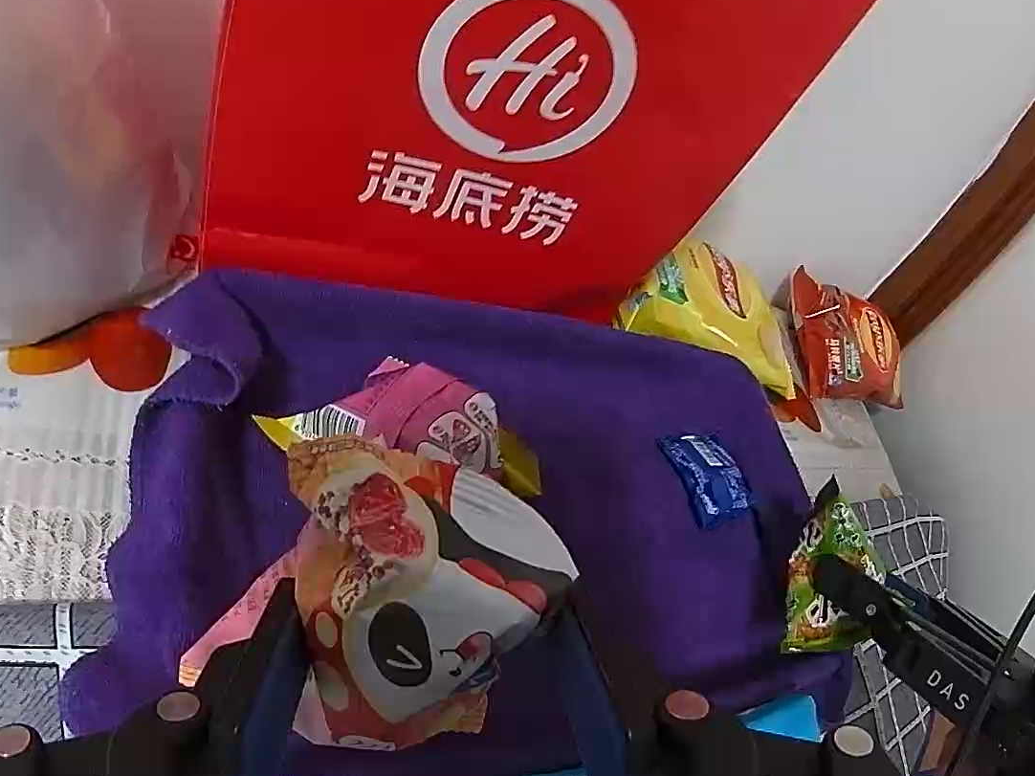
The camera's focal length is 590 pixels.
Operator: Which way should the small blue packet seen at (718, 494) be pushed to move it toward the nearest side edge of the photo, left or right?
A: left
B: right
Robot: B: right
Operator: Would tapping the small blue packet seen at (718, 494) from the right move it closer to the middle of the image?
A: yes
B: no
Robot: A: yes
